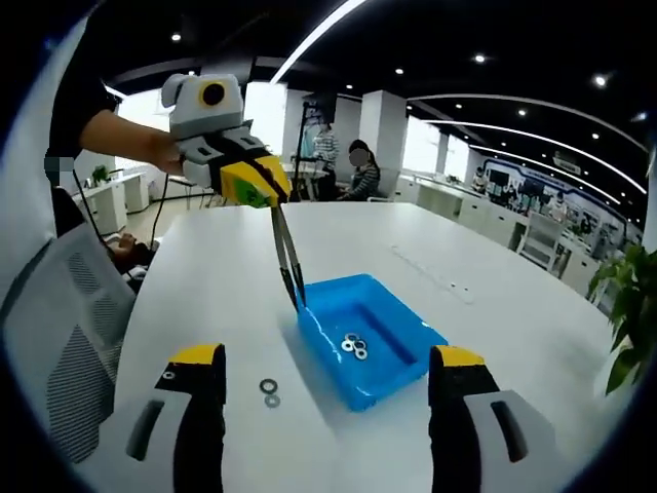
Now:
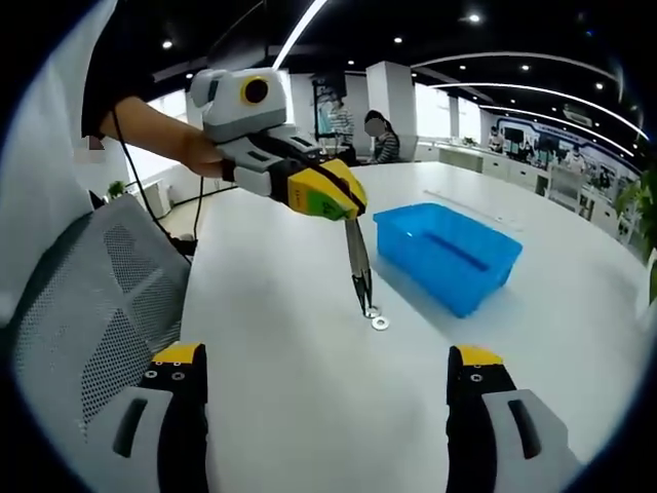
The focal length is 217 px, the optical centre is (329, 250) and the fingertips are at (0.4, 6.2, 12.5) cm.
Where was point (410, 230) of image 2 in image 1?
[339, 303]
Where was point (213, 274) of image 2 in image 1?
[157, 298]
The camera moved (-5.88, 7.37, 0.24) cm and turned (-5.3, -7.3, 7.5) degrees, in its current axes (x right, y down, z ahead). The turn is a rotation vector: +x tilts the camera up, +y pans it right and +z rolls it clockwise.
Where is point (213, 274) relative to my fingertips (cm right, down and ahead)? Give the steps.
Match in image 1: (157, 298)
Lens distortion: too large to triangulate
Depth by eye ≈ 26.8 cm
Right of the camera ≈ -16.1 cm
Down from the camera ≈ 3.3 cm
From the fingertips = (right, down, depth) − fingertips = (-16.1, 3.3, 26.8) − (0.4, 6.2, 12.5) = (-16.5, -2.9, 14.3) cm
Is that point where the fingertips would close? no
